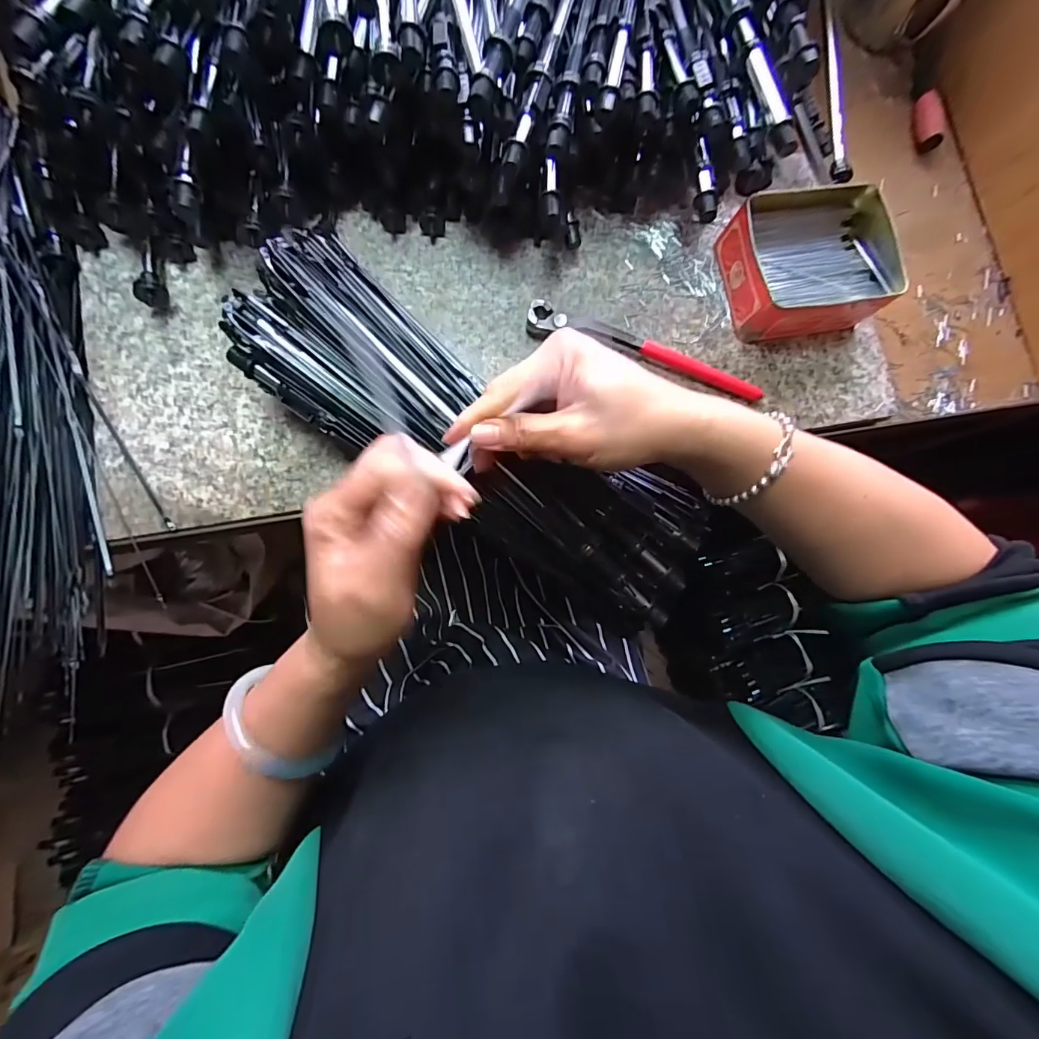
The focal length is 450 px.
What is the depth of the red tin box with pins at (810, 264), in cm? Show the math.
Opposite edges: (716, 264), (904, 264)
Real span ≈ 15.2 cm
Apparent span = 904 − 716 = 188 px
Distance from the camera = focal length × real span ÷ apparent span = 450 × 15.2 ÷ 188 = 36.4 cm
